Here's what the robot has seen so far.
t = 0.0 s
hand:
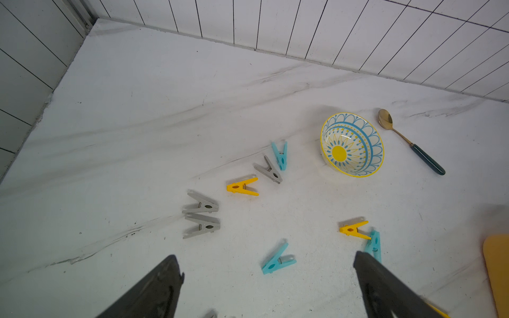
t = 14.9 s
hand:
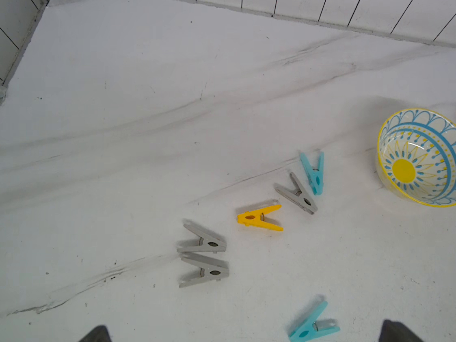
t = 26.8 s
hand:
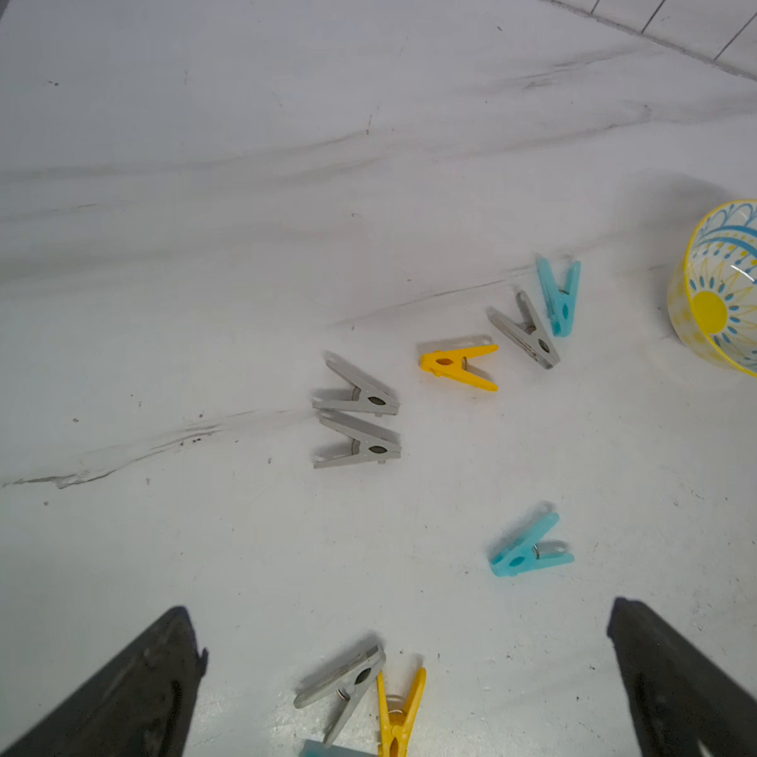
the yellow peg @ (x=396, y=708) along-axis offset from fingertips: 3.3 inches
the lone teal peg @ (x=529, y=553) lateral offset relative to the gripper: 3.6 inches right
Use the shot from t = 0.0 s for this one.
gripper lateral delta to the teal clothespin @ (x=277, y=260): 0.9 inches right
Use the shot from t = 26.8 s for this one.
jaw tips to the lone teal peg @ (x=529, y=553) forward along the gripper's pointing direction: 5.4 inches
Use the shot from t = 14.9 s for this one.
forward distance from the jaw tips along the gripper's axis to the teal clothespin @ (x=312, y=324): 5.4 inches
